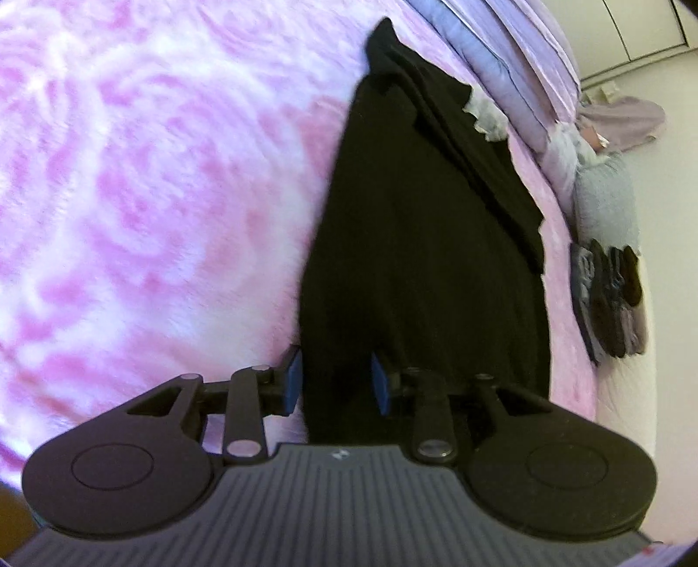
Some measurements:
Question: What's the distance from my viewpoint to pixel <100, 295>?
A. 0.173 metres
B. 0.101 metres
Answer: B.

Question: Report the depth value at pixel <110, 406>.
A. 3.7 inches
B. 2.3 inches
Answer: A.

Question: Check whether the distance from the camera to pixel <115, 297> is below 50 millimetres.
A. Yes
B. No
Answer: B.

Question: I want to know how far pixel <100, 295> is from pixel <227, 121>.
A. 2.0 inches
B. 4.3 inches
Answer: B.

